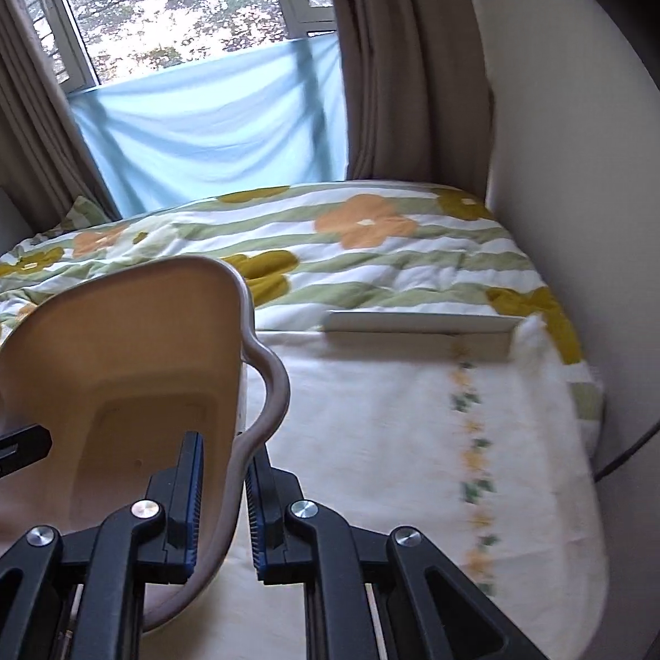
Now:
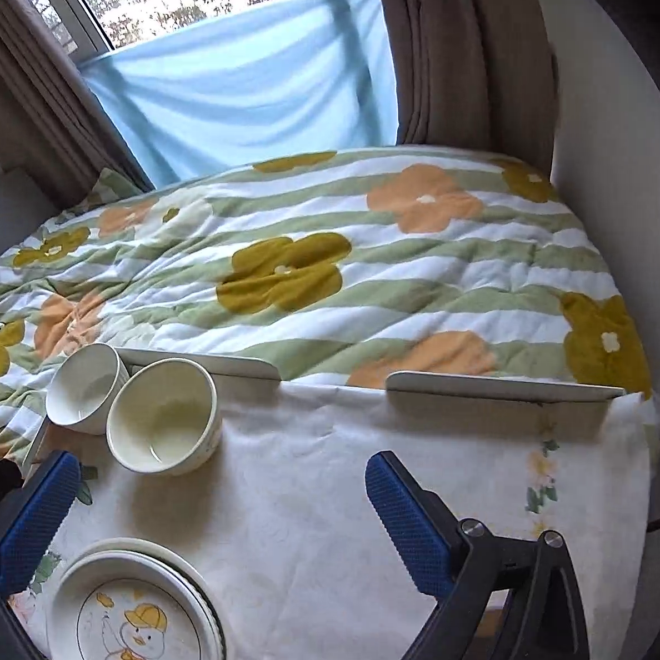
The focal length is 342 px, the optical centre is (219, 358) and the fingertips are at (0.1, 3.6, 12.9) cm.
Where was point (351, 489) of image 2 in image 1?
[301, 400]
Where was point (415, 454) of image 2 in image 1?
[349, 373]
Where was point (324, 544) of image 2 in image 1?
[283, 443]
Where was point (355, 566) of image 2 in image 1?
[312, 458]
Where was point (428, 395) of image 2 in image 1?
[358, 333]
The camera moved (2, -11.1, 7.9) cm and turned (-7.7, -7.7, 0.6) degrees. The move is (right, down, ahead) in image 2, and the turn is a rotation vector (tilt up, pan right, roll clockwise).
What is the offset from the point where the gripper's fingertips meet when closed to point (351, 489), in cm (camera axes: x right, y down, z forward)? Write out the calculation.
Same point in image 1: (301, 400)
Lens distortion: too large to triangulate
Depth by eye ≈ 25.1 cm
Right of the camera ≈ 10.9 cm
Down from the camera ≈ 10.8 cm
Offset = (right, down, depth) − fingertips = (10.9, 10.8, 25.1) − (0.1, 3.6, 12.9) = (10.8, 7.2, 12.2) cm
Would the fingertips close on that exact spot? no
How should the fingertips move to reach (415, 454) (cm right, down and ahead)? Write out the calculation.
Same point in image 1: (349, 373)
Lens distortion: too large to triangulate
Depth by eye ≈ 24.4 cm
Right of the camera ≈ 16.4 cm
Down from the camera ≈ 8.1 cm
Offset = (right, down, depth) − fingertips = (16.4, 8.1, 24.4) − (0.1, 3.6, 12.9) = (16.3, 4.5, 11.5) cm
Would the fingertips close on that exact spot? no
